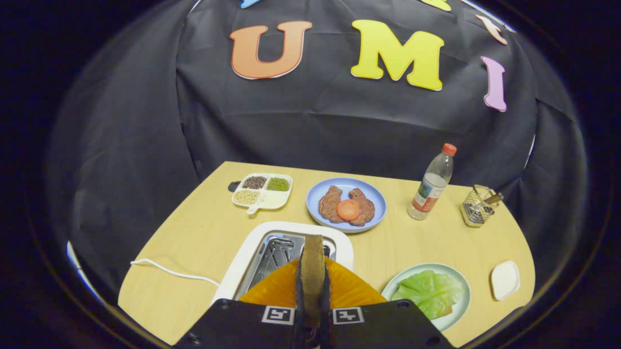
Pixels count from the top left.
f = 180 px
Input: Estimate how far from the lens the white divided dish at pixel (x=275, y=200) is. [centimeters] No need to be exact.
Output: 47
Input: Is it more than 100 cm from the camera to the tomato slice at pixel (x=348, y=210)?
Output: No
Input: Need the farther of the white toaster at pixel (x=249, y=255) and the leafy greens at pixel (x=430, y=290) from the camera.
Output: leafy greens
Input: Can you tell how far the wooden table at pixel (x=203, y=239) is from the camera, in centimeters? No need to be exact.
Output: 34
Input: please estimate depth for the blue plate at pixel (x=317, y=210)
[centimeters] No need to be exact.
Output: 45
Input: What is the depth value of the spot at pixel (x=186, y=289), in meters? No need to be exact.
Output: 0.21
